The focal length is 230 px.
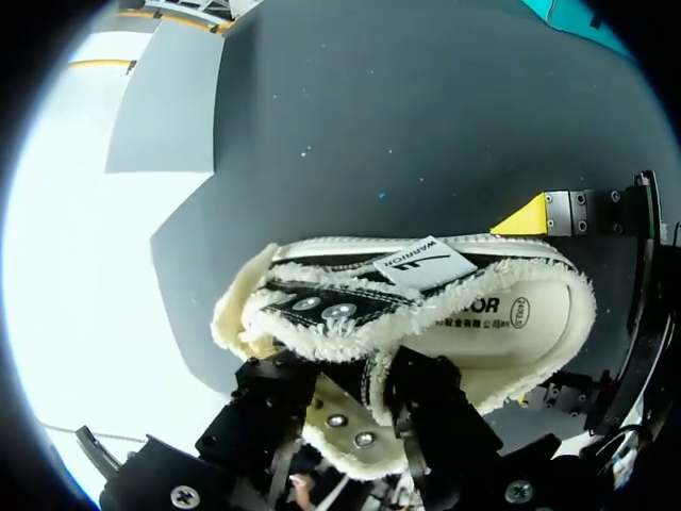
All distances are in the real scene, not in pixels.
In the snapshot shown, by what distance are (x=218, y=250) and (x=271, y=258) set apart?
142 millimetres

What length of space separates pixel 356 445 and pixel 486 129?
189 mm

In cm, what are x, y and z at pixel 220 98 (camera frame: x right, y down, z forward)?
(-16.6, -21.5, 20.3)

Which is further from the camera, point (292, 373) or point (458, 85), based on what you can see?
point (458, 85)

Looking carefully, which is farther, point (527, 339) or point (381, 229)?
point (381, 229)

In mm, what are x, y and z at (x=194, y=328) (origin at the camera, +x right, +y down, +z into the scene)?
(-281, 123, 332)

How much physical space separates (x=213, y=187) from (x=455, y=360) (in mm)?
292

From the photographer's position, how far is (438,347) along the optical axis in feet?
0.38

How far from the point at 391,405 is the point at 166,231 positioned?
0.45m

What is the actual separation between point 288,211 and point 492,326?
0.17 metres

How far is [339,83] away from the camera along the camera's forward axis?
139 mm

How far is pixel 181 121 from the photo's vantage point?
17.0 cm

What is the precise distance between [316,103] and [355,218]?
0.343 feet

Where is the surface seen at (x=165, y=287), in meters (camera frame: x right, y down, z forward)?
(-0.404, 0.059, 0.380)

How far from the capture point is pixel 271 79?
165 millimetres

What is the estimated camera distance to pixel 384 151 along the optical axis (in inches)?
5.41

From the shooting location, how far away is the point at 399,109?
0.412 ft

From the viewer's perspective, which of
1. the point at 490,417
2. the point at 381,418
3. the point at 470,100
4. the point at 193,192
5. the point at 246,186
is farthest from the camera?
the point at 193,192

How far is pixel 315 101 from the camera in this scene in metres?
0.15

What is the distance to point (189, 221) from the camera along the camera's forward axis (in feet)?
0.88

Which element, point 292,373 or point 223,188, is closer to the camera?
point 292,373

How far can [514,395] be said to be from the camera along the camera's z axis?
0.08 metres

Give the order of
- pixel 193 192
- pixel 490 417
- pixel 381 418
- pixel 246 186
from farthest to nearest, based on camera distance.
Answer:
pixel 193 192 > pixel 246 186 > pixel 490 417 > pixel 381 418
